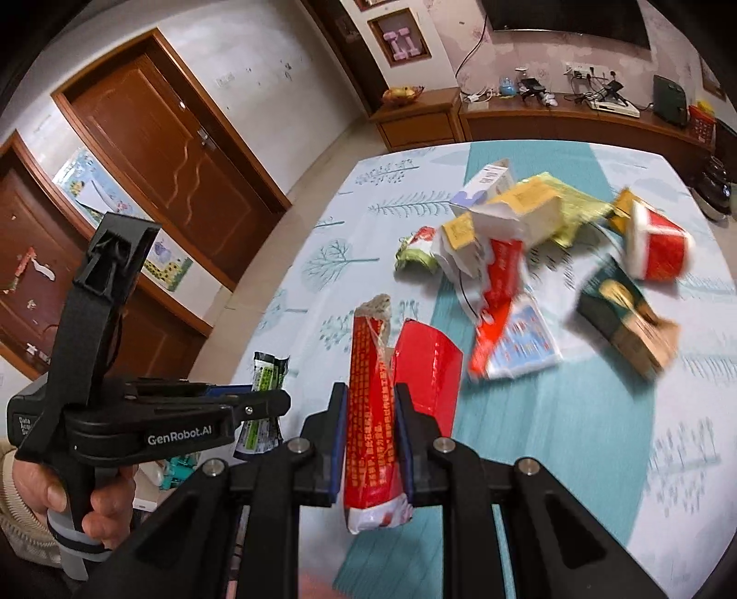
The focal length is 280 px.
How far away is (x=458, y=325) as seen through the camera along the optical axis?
0.839 ft

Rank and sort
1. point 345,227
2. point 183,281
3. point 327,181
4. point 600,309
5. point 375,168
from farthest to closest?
point 327,181, point 183,281, point 375,168, point 345,227, point 600,309

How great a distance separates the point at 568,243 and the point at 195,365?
191.5cm

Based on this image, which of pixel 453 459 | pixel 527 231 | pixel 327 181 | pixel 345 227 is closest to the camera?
pixel 453 459

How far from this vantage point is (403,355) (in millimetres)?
136

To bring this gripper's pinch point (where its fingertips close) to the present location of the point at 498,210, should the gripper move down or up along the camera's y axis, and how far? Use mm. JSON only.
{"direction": "up", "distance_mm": 117}

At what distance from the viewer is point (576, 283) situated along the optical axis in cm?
21.9

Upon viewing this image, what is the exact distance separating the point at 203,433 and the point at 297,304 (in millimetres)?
274

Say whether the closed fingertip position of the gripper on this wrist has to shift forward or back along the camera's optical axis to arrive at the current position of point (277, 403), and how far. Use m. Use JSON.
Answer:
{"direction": "forward", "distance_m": 0.048}

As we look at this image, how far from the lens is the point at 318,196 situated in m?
2.025

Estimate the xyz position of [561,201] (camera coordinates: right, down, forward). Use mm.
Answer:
(169, -102, 191)

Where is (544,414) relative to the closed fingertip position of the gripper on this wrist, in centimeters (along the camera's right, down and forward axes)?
(13.5, 3.9, 5.1)

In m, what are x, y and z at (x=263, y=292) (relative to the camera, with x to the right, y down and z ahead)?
(-0.635, -0.148, 1.608)

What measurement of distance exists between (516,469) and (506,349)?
6.54 inches

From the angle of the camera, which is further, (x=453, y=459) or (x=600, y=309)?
(x=600, y=309)

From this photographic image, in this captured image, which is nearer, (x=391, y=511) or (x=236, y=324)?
(x=391, y=511)

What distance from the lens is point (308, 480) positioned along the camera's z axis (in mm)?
68

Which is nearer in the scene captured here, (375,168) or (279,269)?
(375,168)

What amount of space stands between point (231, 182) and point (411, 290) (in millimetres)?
2133

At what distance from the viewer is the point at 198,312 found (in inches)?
62.89

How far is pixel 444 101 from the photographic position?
111.6cm

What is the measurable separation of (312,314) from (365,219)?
0.567 ft

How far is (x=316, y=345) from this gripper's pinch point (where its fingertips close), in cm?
19.6

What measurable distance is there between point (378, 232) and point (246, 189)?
2.062 meters

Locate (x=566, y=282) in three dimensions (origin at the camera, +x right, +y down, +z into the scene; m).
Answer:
(0.192, -0.034, 0.225)

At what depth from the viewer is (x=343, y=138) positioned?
2.574 meters

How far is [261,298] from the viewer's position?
158.6cm
